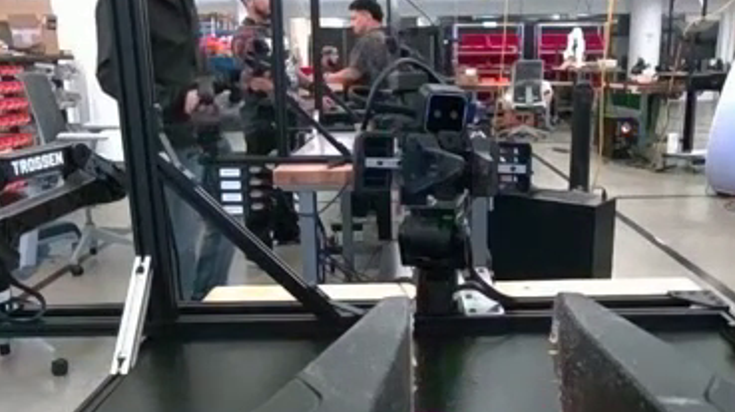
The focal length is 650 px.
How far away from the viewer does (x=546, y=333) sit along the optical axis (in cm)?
79.9

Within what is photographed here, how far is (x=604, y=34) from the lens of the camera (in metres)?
5.425

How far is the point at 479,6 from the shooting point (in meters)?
5.385

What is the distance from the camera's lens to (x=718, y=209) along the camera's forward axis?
4764mm

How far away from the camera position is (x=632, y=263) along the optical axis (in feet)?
11.783

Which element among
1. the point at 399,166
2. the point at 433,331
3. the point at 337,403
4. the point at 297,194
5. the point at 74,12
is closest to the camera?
the point at 337,403

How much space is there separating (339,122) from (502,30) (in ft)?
10.028

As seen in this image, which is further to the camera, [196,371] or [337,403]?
[196,371]

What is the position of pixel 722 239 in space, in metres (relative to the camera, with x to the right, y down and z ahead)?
(2.314, 0.220, 4.048)

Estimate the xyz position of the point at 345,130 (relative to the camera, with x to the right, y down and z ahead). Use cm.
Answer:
(-8.3, -30.7, 266.5)

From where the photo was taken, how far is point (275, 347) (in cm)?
79.7

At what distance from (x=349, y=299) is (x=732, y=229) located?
4163mm

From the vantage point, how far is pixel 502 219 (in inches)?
116.27

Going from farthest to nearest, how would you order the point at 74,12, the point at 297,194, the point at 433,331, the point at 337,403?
the point at 74,12
the point at 297,194
the point at 433,331
the point at 337,403

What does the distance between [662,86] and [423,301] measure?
523.6 centimetres

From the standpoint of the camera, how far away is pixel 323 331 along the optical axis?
2.732ft

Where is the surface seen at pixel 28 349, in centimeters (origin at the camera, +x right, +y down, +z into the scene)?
(-147.8, 63.1, 291.8)

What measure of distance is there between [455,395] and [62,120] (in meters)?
4.296

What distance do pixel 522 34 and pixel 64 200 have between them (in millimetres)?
4815

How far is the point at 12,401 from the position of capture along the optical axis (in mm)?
2482

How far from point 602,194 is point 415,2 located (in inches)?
115.63

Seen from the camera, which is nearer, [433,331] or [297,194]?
[433,331]

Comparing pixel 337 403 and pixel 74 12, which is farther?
pixel 74 12
